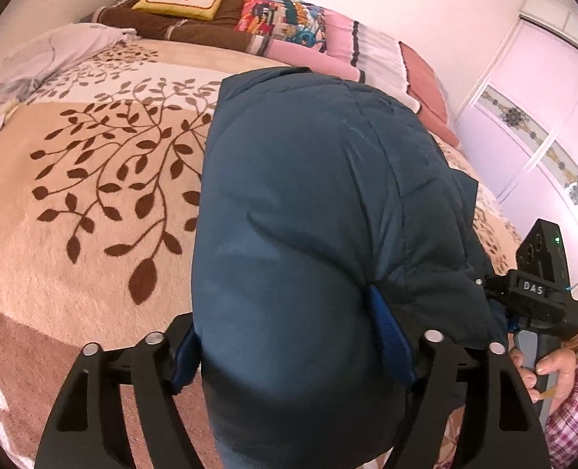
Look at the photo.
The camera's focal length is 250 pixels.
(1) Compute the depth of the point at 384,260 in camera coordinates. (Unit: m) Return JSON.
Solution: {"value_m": 0.107}
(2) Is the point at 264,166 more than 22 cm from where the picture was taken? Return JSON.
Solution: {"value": false}
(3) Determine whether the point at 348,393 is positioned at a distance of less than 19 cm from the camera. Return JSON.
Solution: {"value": true}
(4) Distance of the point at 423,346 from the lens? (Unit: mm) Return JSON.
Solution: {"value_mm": 69}
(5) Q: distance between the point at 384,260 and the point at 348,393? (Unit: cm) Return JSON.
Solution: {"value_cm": 6.2}
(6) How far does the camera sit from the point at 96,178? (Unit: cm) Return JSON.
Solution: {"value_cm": 17.8}
